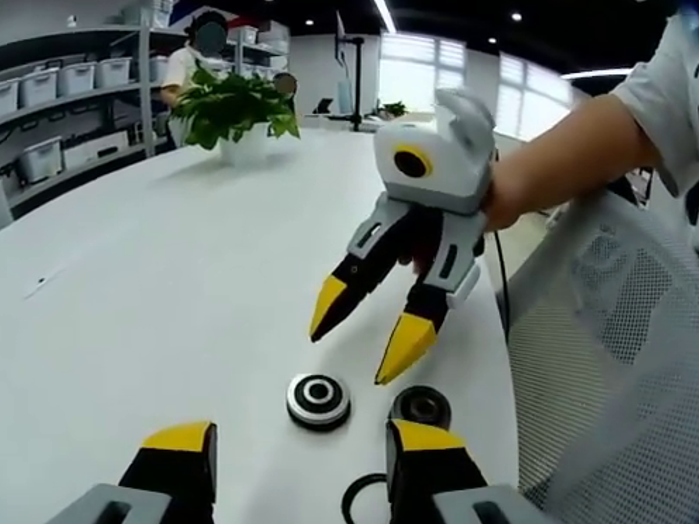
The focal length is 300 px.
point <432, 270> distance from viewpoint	18.7 cm
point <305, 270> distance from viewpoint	33.1 cm
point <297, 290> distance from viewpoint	29.7 cm
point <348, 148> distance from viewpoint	108.2 cm
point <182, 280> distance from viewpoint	29.3 cm
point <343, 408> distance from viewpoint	16.9 cm
